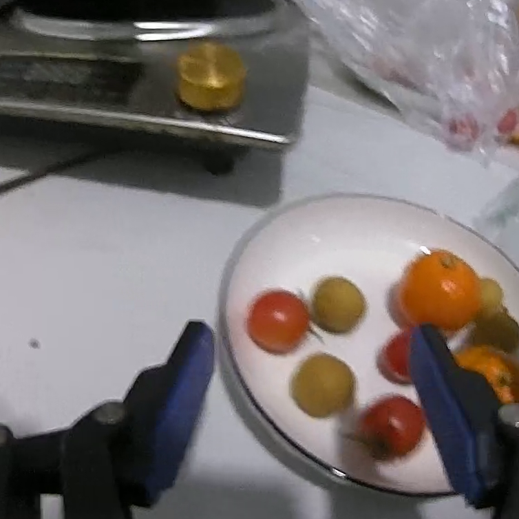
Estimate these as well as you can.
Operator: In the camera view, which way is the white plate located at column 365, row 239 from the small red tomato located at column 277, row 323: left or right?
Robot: right
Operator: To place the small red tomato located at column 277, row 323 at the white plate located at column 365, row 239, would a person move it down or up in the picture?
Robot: up
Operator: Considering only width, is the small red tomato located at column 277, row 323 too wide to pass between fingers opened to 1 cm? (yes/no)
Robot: yes
